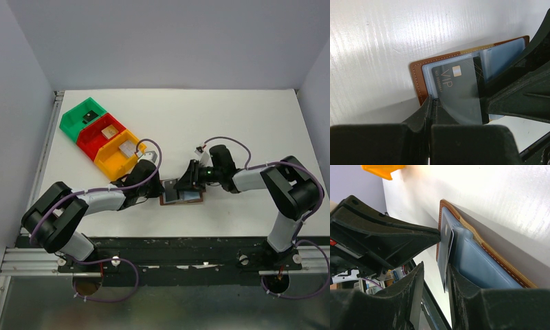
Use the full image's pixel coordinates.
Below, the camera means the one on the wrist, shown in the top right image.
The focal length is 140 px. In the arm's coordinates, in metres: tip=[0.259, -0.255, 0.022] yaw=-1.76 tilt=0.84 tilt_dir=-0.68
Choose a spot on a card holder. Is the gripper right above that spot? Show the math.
Card holder: pixel (417, 81)
Where the gripper would land: (431, 99)
Error right in the picture ≈ -0.016 m
Error up in the picture ≈ 0.022 m
Picture right, in the arm's axes = (cos(yaw), sin(yaw)) = (cos(-1.76), sin(-1.76)) = (-0.188, -0.982)
Picture up, in the arm's axes = (-sin(yaw), cos(yaw)) = (0.982, -0.188)
Move = error right * picture right + error up * picture up = -0.016 * (-0.188, -0.982) + 0.022 * (0.982, -0.188) = (0.025, 0.012) m
Goal = tip + move = (0.259, -0.255) + (0.025, 0.012) = (0.284, -0.243) m
Distance to move = sqrt(0.025^2 + 0.012^2) = 0.028 m
Lined up (within 0.02 m)? 0.028 >= 0.02, so no
